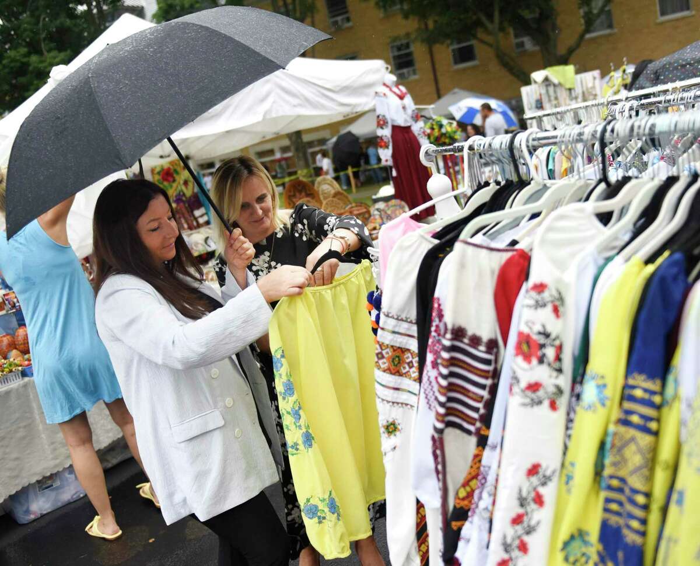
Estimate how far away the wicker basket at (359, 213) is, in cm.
653.5
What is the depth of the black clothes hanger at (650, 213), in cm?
114.5
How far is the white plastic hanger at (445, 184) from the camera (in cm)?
153.2
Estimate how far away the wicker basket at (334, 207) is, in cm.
655.1
